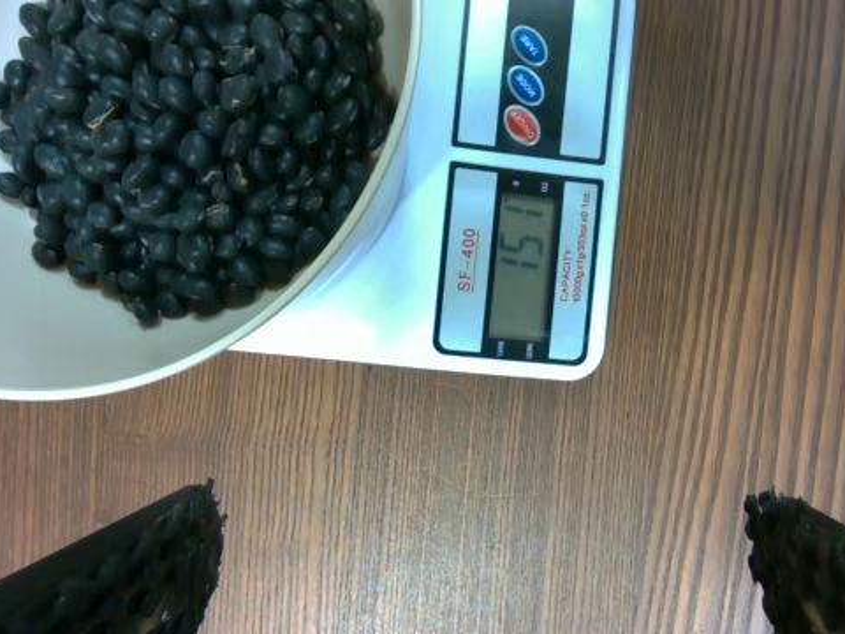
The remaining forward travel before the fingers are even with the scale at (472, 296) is 11 cm.
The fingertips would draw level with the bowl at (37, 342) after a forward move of 6 cm.
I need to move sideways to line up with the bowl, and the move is 12 cm left.
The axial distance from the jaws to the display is 12 cm.
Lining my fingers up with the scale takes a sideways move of 1 cm left.
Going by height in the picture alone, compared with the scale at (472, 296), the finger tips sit lower.
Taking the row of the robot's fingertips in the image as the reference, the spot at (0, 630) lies below it.
